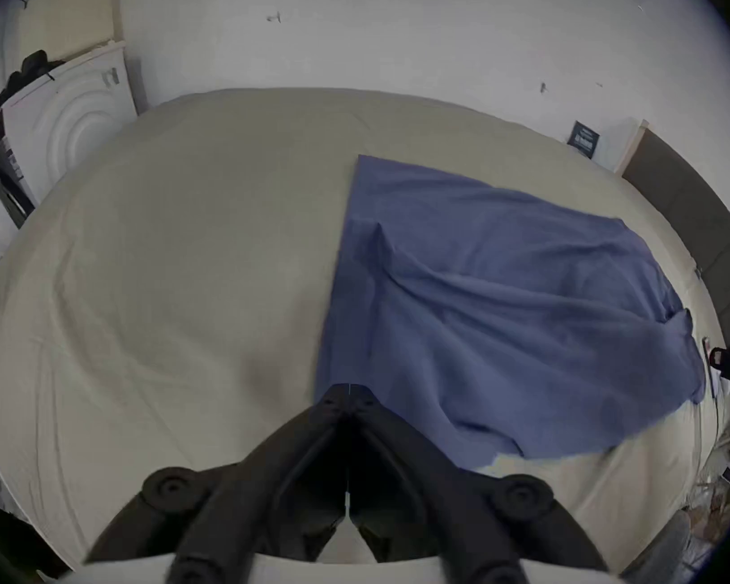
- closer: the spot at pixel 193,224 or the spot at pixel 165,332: The spot at pixel 165,332
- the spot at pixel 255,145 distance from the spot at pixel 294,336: 32.6cm
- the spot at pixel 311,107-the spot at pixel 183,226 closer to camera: The spot at pixel 183,226
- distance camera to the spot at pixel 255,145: 32.7cm
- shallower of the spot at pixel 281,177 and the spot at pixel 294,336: The spot at pixel 294,336
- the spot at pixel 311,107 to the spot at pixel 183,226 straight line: 44.4cm
